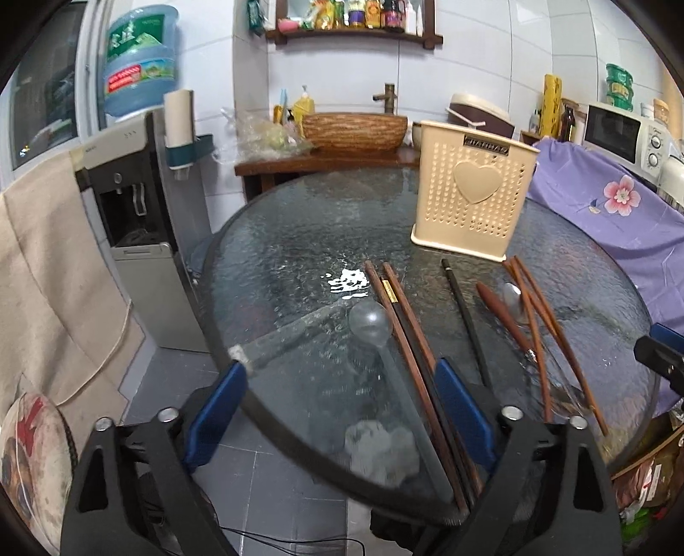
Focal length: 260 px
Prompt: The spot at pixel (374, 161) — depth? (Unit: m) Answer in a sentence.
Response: Looking through the camera, the spot at pixel (374, 161) is about 0.730 m away.

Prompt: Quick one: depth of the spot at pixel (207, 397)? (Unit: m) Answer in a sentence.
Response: The depth of the spot at pixel (207, 397) is 0.079 m.

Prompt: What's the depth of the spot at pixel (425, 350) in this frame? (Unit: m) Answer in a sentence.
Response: From the viewpoint of this photo, the spot at pixel (425, 350) is 0.193 m away.

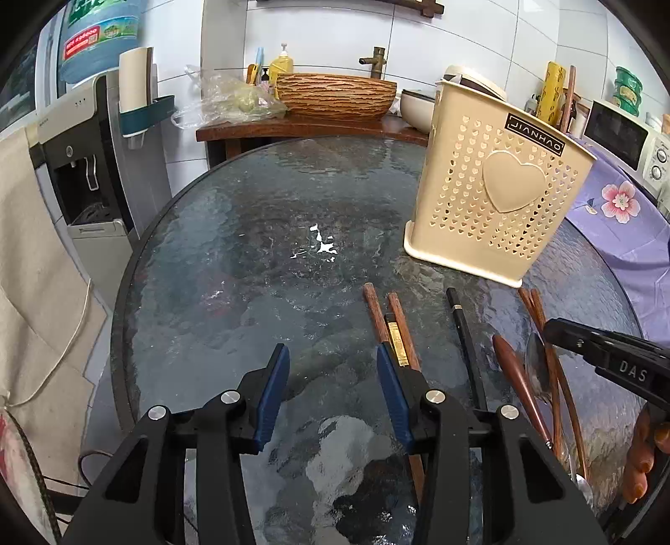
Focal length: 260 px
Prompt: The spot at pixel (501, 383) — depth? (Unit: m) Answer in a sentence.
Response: Looking through the camera, the spot at pixel (501, 383) is about 0.146 m away.

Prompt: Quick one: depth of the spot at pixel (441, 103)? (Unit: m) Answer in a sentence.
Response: The depth of the spot at pixel (441, 103) is 0.135 m.

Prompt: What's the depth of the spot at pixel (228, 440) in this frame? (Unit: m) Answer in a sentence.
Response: From the viewpoint of this photo, the spot at pixel (228, 440) is 0.061 m away.

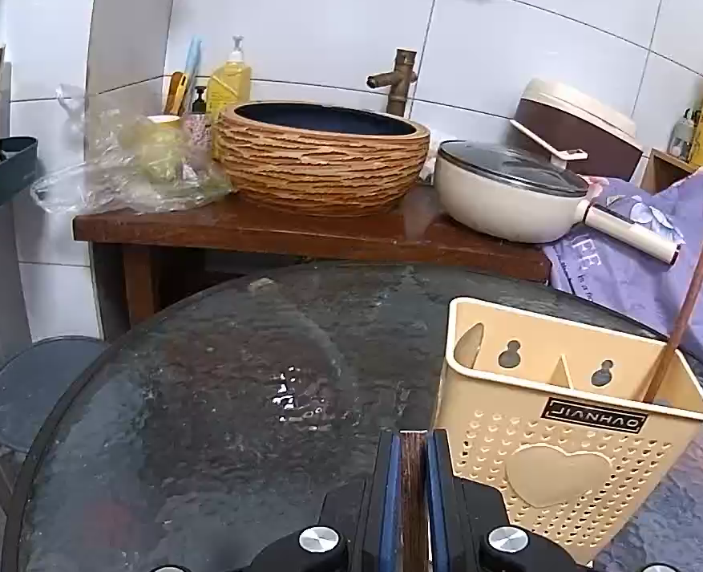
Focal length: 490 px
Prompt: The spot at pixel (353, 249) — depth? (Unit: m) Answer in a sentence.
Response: Looking through the camera, the spot at pixel (353, 249) is about 0.746 m away.

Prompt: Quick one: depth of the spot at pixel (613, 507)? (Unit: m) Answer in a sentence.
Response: The depth of the spot at pixel (613, 507) is 0.230 m.

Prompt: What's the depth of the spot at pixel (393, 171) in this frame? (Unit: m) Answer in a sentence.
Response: From the viewpoint of this photo, the spot at pixel (393, 171) is 0.779 m away.

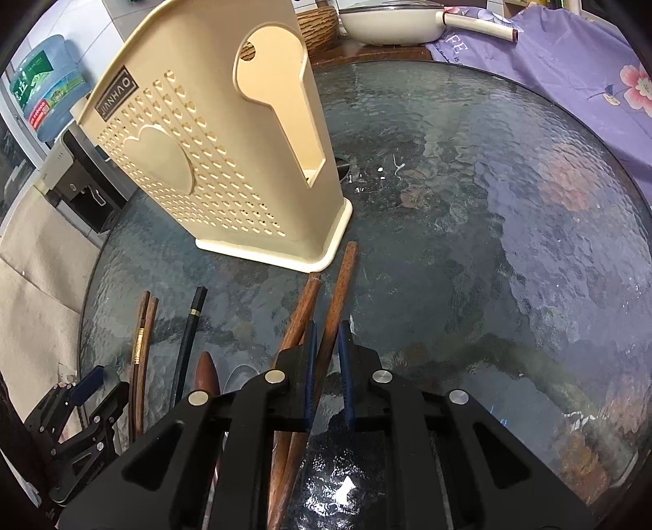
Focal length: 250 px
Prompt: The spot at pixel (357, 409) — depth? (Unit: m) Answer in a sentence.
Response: Looking through the camera, the spot at pixel (357, 409) is about 0.068 m away.

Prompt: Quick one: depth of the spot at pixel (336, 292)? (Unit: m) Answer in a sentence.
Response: The depth of the spot at pixel (336, 292) is 0.141 m.

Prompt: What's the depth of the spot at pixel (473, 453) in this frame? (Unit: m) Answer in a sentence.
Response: From the viewpoint of this photo, the spot at pixel (473, 453) is 0.041 m away.

